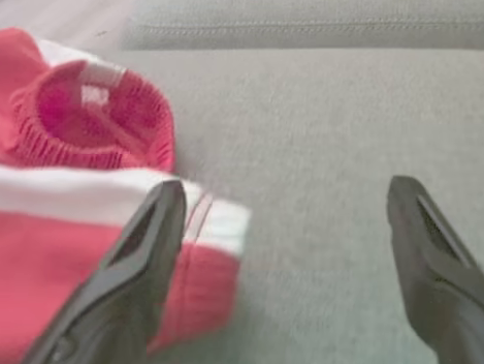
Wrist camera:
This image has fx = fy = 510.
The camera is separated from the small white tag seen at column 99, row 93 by 0.236 meters.
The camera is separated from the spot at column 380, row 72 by 0.318 meters.
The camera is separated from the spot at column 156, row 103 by 0.233 meters.
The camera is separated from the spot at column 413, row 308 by 0.085 meters.
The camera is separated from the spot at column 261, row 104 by 0.291 meters.
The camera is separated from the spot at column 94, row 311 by 0.079 meters.
